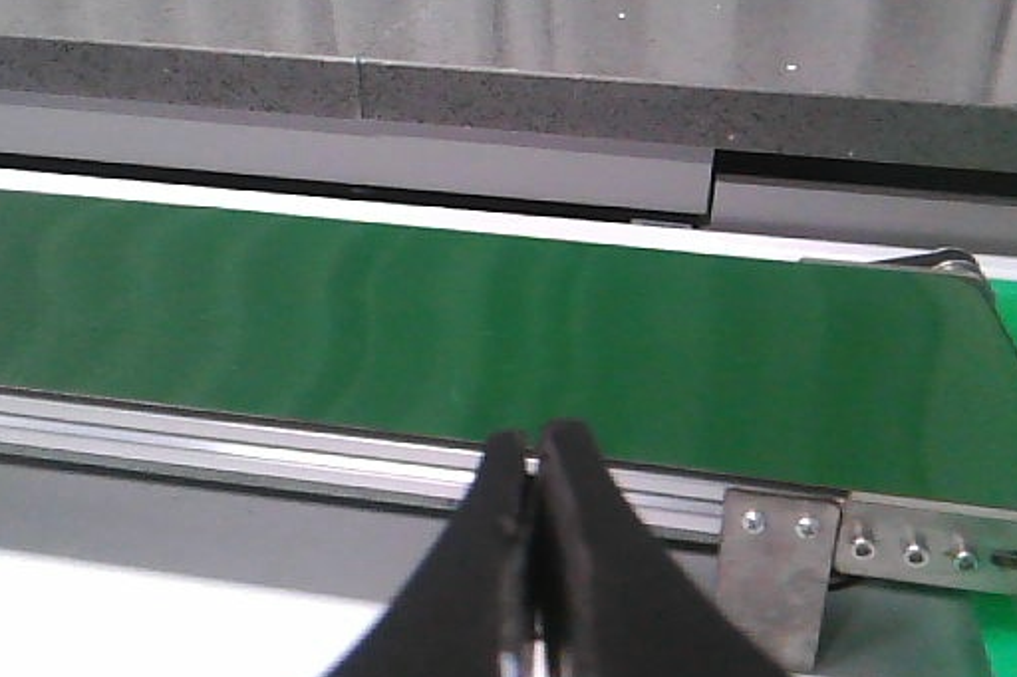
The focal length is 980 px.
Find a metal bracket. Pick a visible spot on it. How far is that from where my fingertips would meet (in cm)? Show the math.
Where the fingertips would meet: pixel (553, 503), depth ~ 11.7 cm
Metal bracket: pixel (783, 556), depth ~ 29.8 cm
Ahead = object depth - fingertip depth = 29.8 - 11.7 = 18.1 cm
Right of the fingertips ~ 7.4 cm
Down from the fingertips ~ 6.6 cm
Total distance = sqrt(ahead**2 + right**2 + down**2) = sqrt(18.1**2 + 7.4**2 + 6.6**2) = 20.6 cm
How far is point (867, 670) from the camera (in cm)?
31.8
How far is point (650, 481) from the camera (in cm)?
29.9
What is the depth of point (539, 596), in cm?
8.9
